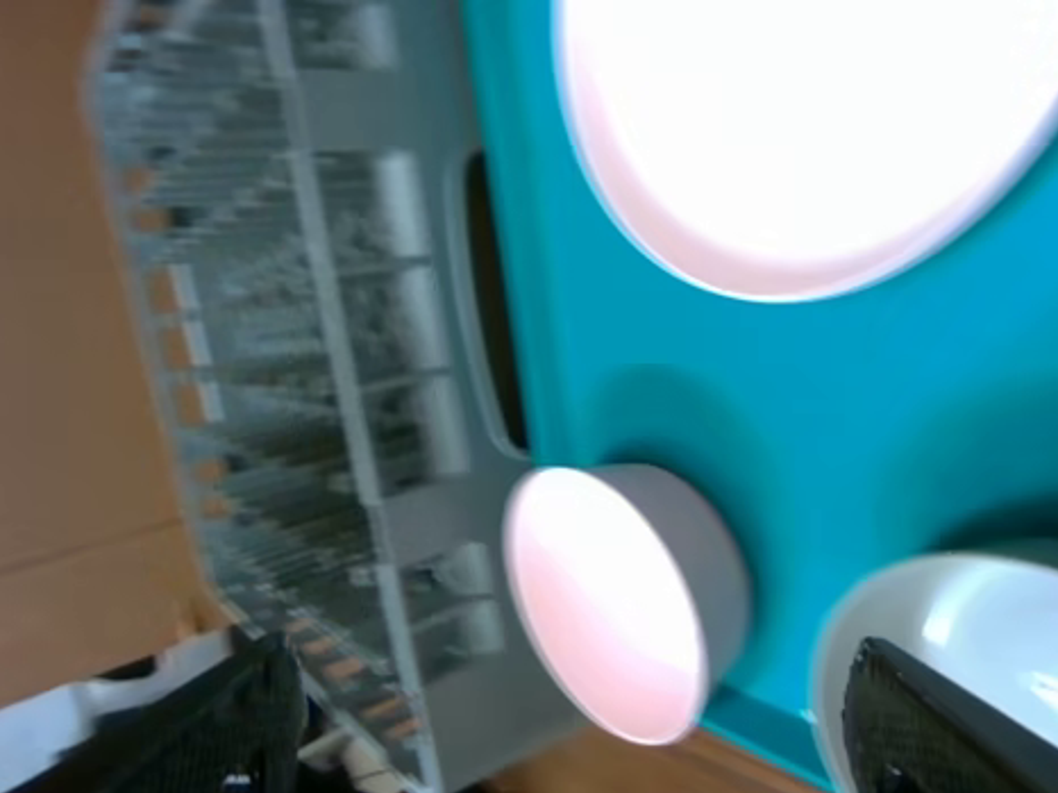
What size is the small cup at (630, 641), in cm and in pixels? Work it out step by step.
Real size: about 11.7 cm
Edges: (621, 467), (636, 741)
Size in pixels = sqrt((636 - 621)^2 + (741 - 467)^2) = 274 px
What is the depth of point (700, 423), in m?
0.303
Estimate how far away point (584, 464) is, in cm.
36.9
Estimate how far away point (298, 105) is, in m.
0.306
